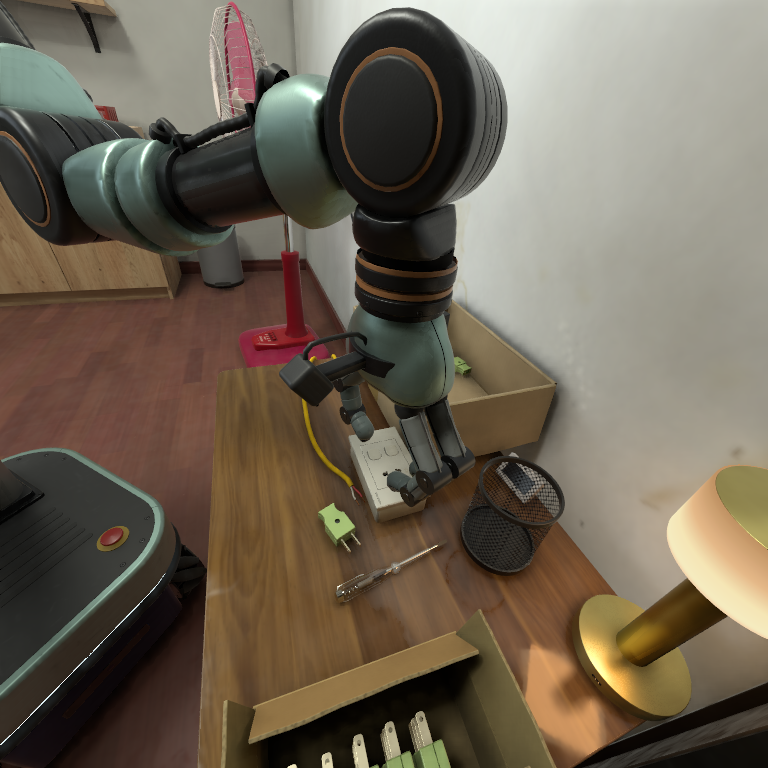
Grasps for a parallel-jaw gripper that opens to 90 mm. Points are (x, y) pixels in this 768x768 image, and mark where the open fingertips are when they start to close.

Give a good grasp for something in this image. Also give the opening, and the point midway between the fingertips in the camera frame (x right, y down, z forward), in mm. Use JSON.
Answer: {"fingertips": [[321, 543], [356, 519]], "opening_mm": 47, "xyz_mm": [-50, 167, 387]}

